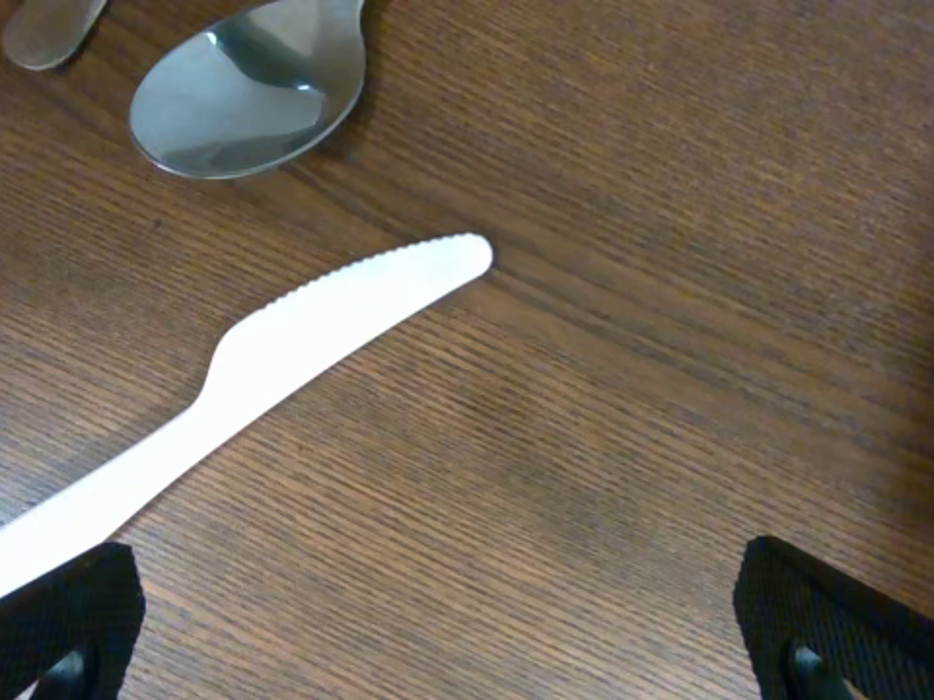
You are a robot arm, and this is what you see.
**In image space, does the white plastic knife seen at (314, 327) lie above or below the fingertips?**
above

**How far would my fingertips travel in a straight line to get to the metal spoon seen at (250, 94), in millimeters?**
119 mm

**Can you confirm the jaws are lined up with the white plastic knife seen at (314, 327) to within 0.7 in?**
no

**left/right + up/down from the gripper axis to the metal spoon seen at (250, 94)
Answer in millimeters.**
left by 46 mm; up by 61 mm

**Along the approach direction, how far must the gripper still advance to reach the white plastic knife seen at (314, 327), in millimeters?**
76 mm

